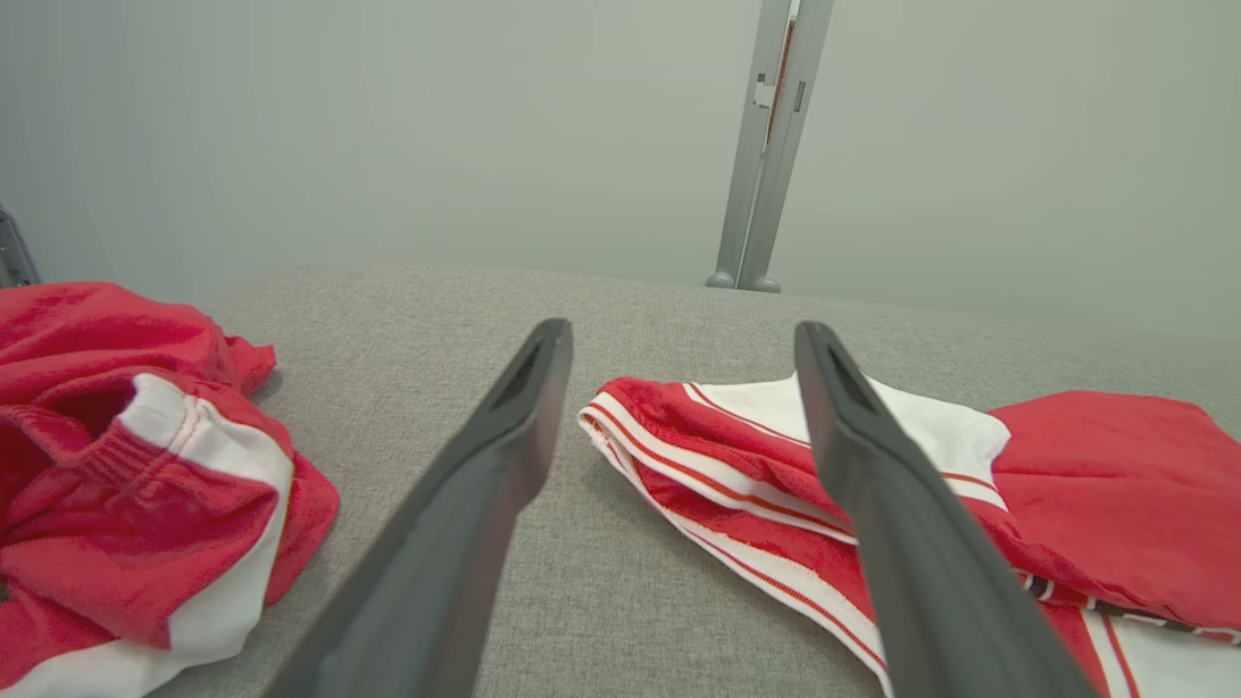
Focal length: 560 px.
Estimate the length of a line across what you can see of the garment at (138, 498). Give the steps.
Actual span ≈ 13.5 cm
Edges: (138, 296), (138, 697)
Span in pixels = 697 − 296 = 401 px
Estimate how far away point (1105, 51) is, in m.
0.64
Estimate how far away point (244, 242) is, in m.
0.75
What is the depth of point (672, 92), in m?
0.66
